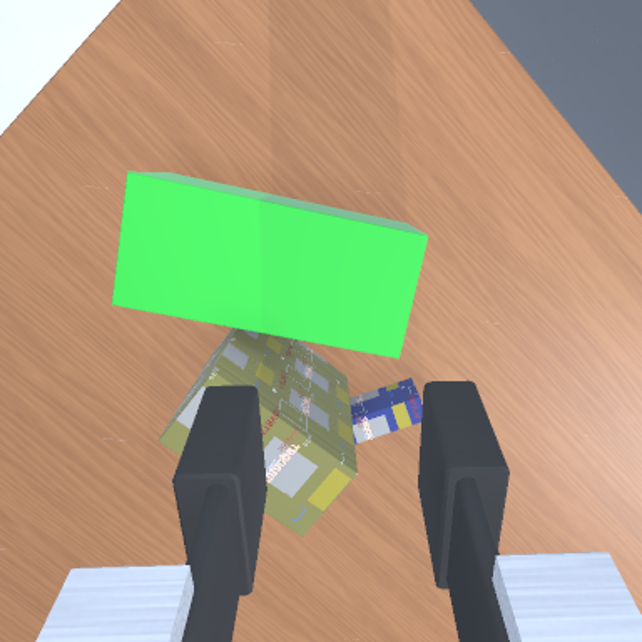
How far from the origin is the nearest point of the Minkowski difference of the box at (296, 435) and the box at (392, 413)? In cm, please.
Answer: roughly 1.3 cm
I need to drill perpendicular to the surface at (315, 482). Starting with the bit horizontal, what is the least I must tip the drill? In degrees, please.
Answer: roughly 90°
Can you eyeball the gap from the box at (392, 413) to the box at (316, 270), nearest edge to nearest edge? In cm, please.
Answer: roughly 6.7 cm
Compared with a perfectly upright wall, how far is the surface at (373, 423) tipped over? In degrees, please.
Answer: roughly 89°
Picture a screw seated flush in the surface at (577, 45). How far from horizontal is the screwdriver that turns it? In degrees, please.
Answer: roughly 0°
